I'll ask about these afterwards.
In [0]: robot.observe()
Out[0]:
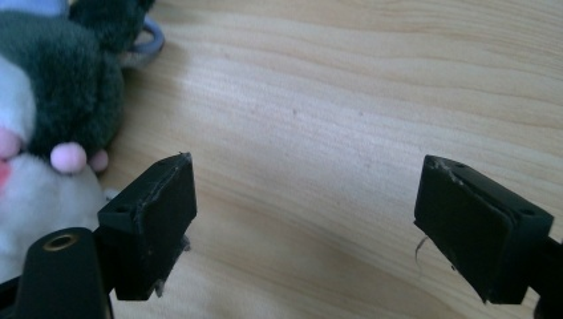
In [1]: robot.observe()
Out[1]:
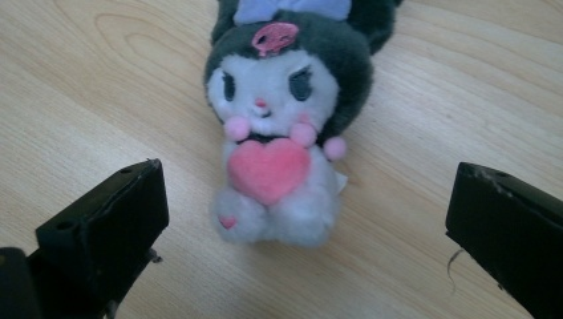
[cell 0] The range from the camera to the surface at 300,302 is 121 mm.
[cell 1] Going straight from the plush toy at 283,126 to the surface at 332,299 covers 99 mm.
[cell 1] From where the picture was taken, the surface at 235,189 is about 111 mm away.
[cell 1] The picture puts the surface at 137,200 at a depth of 73 mm.
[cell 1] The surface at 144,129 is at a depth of 159 mm.
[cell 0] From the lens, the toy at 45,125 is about 92 mm away.
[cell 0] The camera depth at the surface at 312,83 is 147 mm.
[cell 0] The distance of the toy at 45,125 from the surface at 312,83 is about 110 mm.
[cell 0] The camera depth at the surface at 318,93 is 145 mm.
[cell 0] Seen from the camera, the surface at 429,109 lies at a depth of 146 mm.
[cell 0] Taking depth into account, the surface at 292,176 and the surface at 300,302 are 54 mm apart.
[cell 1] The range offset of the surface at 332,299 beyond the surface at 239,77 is 39 mm.
